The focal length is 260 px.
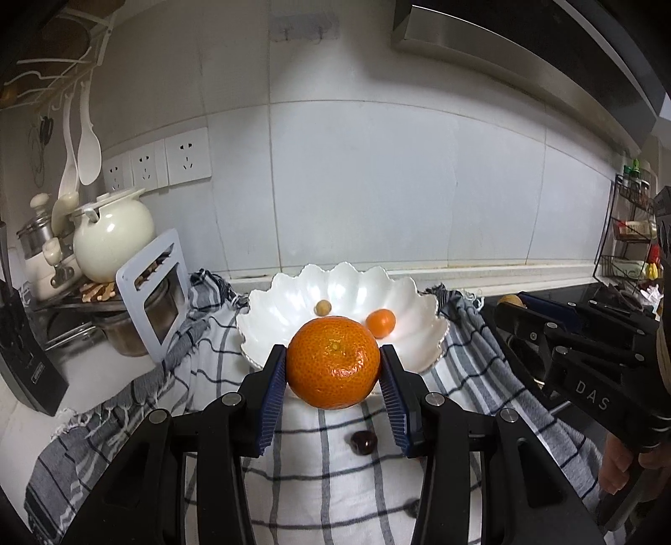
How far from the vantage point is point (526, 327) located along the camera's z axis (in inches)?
4.69

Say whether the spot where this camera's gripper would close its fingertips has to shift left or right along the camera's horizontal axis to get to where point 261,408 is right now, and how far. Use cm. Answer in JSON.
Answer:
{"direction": "left", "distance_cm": 2.1}

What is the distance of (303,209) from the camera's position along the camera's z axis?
1.413 feet

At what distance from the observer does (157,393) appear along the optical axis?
0.276 m

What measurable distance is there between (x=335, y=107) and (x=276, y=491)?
517mm

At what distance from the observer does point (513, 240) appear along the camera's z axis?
491 millimetres

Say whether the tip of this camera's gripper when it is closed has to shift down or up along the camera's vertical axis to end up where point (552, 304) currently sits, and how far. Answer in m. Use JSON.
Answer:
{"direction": "up", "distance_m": 0.021}

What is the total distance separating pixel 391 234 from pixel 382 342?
20.6 centimetres

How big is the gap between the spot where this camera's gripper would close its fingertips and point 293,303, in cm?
29.9

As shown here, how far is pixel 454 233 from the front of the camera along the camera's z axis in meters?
0.474

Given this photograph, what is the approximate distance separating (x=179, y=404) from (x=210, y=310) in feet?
0.626

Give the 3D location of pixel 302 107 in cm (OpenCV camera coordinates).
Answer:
(-4.8, -28.4, 34.0)

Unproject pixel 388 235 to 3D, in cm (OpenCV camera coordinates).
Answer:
(10.5, -9.1, 46.8)

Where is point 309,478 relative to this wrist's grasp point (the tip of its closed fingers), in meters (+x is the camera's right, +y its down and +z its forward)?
(-0.022, 0.161, 0.074)

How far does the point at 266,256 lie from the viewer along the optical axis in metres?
0.468

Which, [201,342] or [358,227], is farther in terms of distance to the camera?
[358,227]

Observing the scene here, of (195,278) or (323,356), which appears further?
(195,278)

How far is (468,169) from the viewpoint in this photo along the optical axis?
407mm

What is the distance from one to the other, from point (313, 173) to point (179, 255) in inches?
10.86

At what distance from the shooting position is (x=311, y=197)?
42.1 centimetres

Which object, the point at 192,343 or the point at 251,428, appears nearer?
the point at 251,428

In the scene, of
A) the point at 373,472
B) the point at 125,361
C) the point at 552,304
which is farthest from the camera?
the point at 125,361

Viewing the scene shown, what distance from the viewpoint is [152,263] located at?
342mm

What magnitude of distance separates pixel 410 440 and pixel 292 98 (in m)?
0.444

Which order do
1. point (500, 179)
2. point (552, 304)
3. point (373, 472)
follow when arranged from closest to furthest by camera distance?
point (552, 304)
point (373, 472)
point (500, 179)

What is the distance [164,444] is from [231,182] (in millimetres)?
426

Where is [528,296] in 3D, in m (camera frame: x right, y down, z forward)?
(0.141, 0.008, 0.146)
